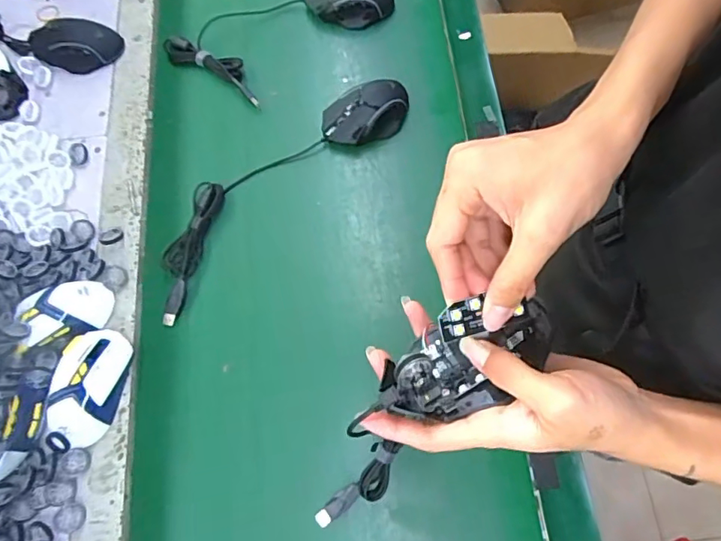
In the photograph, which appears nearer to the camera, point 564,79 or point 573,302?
point 573,302

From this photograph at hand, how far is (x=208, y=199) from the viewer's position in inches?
24.67

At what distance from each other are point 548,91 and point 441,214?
1014mm

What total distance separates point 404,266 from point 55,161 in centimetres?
44.1

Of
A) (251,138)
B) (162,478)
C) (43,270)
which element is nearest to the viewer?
(162,478)

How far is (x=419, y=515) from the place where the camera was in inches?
19.85

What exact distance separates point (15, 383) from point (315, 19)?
0.563m

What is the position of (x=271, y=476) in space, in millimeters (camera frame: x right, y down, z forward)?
(-88, 208, 539)

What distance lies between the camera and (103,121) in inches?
27.17

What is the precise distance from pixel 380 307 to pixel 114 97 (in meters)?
0.444

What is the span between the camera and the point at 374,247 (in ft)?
1.993

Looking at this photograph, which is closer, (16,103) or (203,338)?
(203,338)

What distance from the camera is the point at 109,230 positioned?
62.7 centimetres

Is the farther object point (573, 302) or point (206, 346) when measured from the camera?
point (206, 346)

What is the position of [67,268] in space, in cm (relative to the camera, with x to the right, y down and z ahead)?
(-32.6, -0.2, 61.0)

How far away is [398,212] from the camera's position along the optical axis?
616 millimetres

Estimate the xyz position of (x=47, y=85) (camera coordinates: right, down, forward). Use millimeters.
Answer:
(-406, -241, 709)

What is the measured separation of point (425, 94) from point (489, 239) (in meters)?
0.416

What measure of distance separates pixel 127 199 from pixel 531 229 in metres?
0.535

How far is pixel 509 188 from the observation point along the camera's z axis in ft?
0.867

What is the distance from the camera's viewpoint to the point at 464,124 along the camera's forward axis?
0.654 meters

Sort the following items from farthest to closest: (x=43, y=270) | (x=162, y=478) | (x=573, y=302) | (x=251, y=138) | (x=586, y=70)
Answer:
(x=586, y=70) → (x=251, y=138) → (x=43, y=270) → (x=162, y=478) → (x=573, y=302)

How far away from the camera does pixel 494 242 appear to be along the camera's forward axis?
31.7cm
